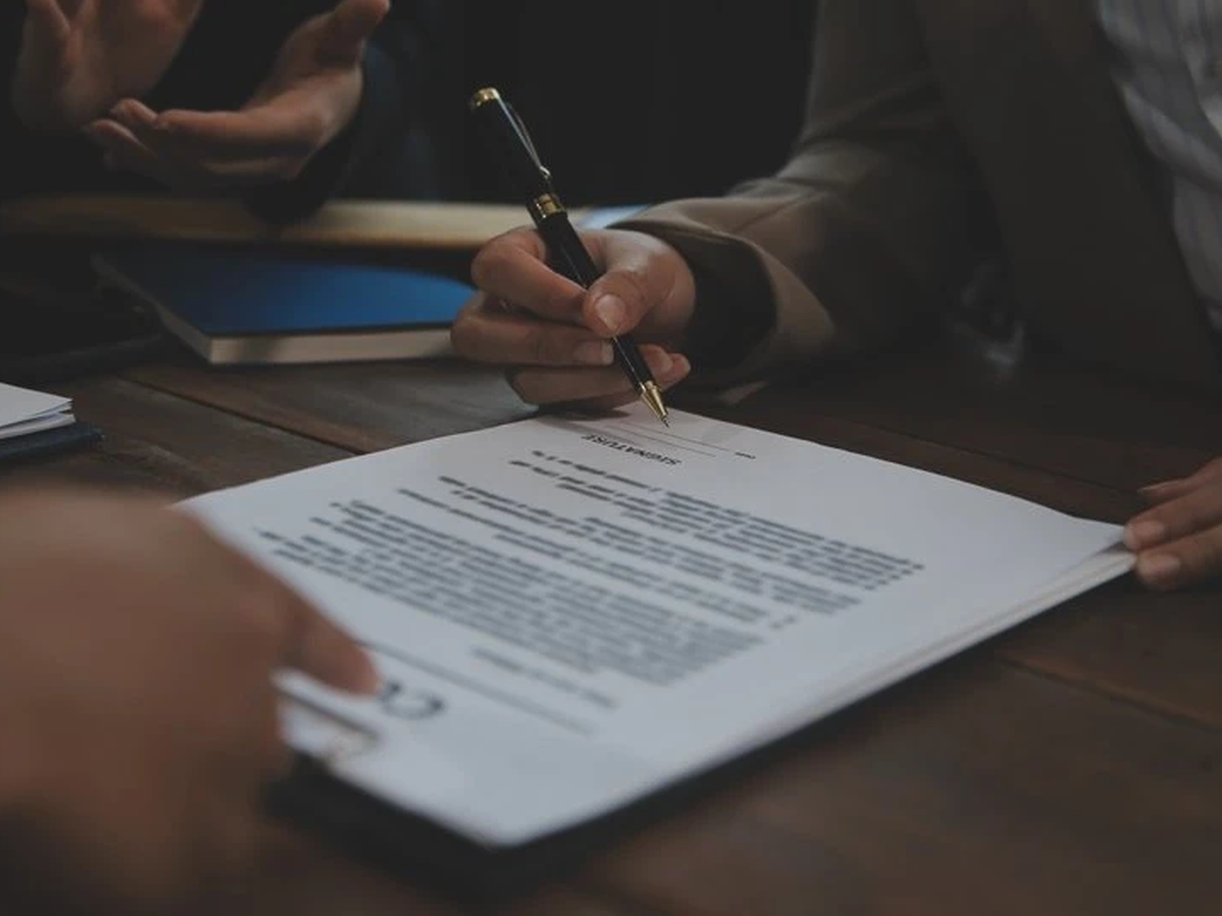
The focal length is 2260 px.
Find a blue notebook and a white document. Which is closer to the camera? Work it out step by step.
Blue notebook: at (288, 306), depth ≈ 101.0 cm
White document: at (627, 602), depth ≈ 70.2 cm
Depths: 70.2 < 101.0
Closer: white document
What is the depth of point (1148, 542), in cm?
76.8
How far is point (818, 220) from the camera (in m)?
1.07
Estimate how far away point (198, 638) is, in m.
0.60
